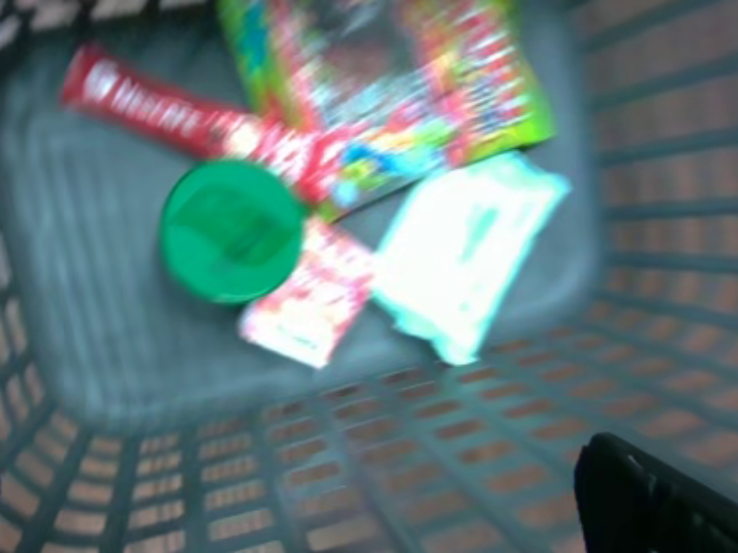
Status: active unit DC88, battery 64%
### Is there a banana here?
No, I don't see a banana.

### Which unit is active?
DC88

### Give the depth of the candy bag near 425,66 relative to the camera. No need to be exact. Reply in plain English.
13 in from the camera.

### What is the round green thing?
A plastic lid

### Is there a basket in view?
Yes, a dark plastic one.

